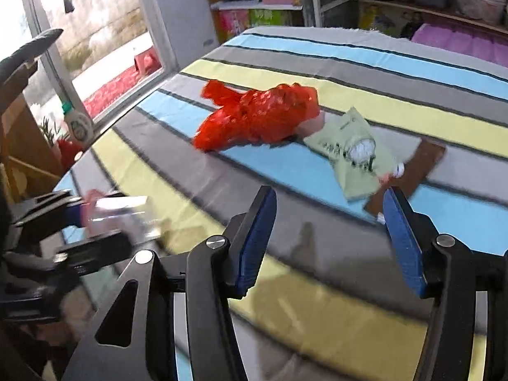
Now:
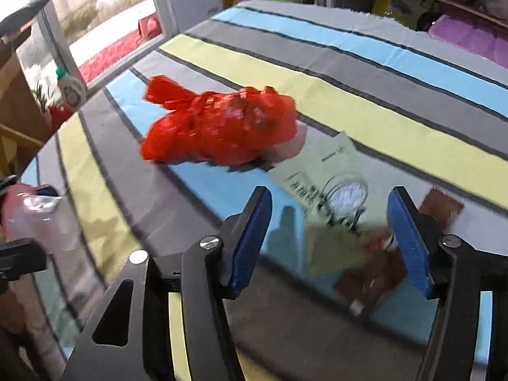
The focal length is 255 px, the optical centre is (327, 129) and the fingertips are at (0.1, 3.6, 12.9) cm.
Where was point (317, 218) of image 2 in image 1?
[344, 161]
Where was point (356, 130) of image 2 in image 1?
[361, 110]
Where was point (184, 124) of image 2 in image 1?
[236, 113]
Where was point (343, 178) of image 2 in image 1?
[357, 138]
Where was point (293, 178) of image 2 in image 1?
[322, 141]
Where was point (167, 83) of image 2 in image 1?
[220, 85]
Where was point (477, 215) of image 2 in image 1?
[458, 156]
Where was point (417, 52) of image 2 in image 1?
[399, 54]
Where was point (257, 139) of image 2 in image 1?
[295, 117]
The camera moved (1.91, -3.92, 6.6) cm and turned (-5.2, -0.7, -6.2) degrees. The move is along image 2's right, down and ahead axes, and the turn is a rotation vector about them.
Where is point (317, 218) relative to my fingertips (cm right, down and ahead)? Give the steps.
In image 1: (344, 161)
Lens distortion: small
Without the rotation = (344, 161) rotated by (5.2, 0.7, 6.2) degrees = (345, 140)
Parallax in y = 140 - 218 = -78 px
Pixels from centre = 140 - 129 = 11 px
Depth = (focal length * move down - pixels from centre * move ahead) / parallax = (255 * (-3.92) - 11 * 6.6) / (-78) = (-999.6 - 72.6) / (-78) = -1072.2 / (-78) = 13.7 cm
Right of the camera ~ -0.6 cm
Down from the camera ~ 5.0 cm
From the fingertips = (right, down, depth) - fingertips = (-0.6, 5.0, 13.7) - (0.1, 3.6, 12.9) = (-0.7, 1.4, 0.8) cm
Between the fingers? maybe
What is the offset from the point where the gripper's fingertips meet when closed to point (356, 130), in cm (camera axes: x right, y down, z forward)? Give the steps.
In image 1: (361, 110)
Lens distortion: small
Without the rotation = (361, 110) rotated by (5.2, 0.7, 6.2) degrees = (368, 91)
Parallax in y = 91 - 130 = -39 px
Pixels from centre = 91 - 129 = -38 px
Depth = (focal length * move down - pixels from centre * move ahead) / parallax = (255 * (-3.92) - (-38) * 6.6) / (-39) = (-999.6 - (-250.8)) / (-39) = -748.8 / (-39) = 19.2 cm
Right of the camera = (x - centre x) * depth / focal length = (356 - 327) * 19.2 / 255 = 2.2 cm
Down from the camera = (y - centre y) * depth / focal length = (130 - 129) * 19.2 / 255 = 0.1 cm
From the fingertips = (right, down, depth) - fingertips = (2.2, 0.1, 19.2) - (0.1, 3.6, 12.9) = (2.1, -3.5, 6.3) cm
Between the fingers? no
